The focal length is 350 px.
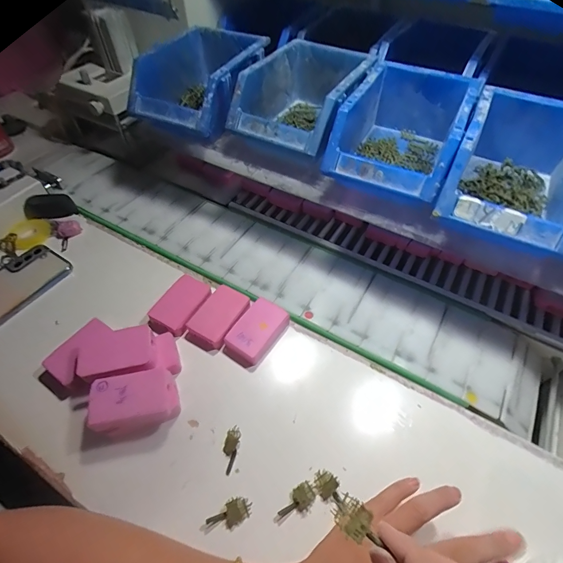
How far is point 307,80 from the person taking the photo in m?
0.509

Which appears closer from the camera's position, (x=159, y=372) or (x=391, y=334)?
(x=159, y=372)

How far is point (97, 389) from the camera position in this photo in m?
0.332

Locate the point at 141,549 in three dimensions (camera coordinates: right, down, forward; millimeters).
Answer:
(-99, 189, 244)

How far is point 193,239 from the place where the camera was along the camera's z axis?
1.618ft

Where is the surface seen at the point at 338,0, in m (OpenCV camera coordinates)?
(0.090, -0.441, 0.551)

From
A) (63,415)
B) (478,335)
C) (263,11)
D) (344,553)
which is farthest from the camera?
(263,11)

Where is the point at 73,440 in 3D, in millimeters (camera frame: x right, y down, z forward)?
(-203, 156, 339)

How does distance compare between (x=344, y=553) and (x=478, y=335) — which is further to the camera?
(x=478, y=335)

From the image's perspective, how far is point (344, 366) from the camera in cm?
76.8

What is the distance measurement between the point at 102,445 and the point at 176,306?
0.523 ft

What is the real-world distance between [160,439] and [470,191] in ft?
1.372

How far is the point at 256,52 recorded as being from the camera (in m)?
0.451

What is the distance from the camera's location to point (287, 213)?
0.537 metres

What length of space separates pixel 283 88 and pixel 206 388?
39.9cm

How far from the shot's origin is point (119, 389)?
12.99 inches

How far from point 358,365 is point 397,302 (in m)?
0.369

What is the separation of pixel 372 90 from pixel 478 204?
18.7 centimetres

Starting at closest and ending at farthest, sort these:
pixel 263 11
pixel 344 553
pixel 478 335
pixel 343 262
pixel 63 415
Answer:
pixel 344 553 → pixel 63 415 → pixel 478 335 → pixel 343 262 → pixel 263 11

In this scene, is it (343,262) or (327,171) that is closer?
(327,171)

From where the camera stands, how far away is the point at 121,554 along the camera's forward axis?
0.240 m

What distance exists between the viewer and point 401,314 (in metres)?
0.417

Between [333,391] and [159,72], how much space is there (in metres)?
0.668
